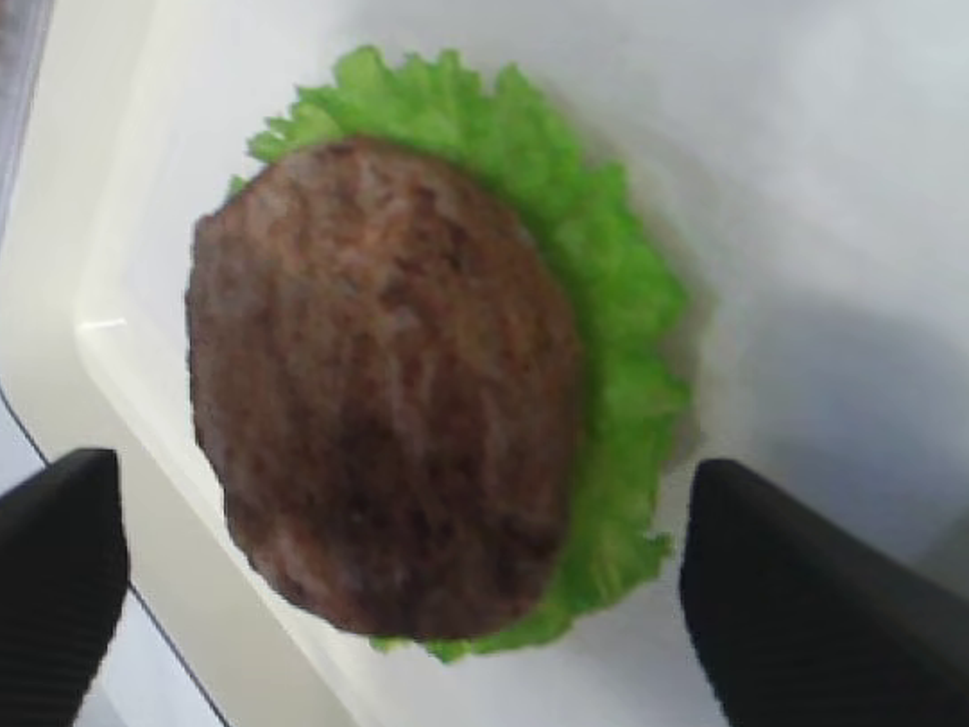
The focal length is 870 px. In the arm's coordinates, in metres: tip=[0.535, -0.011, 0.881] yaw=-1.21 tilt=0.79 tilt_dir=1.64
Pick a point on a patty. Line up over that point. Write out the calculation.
Patty: at (378, 391)
Going straight down, the gripper lands at: (492, 467)
Offset right in the picture ≈ -0.017 m
Offset up in the picture ≈ 0.011 m
Picture right, in the arm's axes = (cos(yaw), sin(yaw)) = (cos(-1.21), sin(-1.21)) = (0.353, -0.936)
Picture up, in the arm's axes = (-sin(yaw), cos(yaw)) = (0.936, 0.353)
Move = offset right × picture right + offset up × picture up = -0.017 × (0.353, -0.936) + 0.011 × (0.936, 0.353) = (0.004, 0.020) m
New position = tip + move = (0.535, -0.011) + (0.004, 0.020) = (0.539, 0.009) m
Length of the move = √(0.004² + 0.020²) = 0.02040 m
Lined up before the move (within 0.02 m)? 0.02040 ≥ 0.02, so no
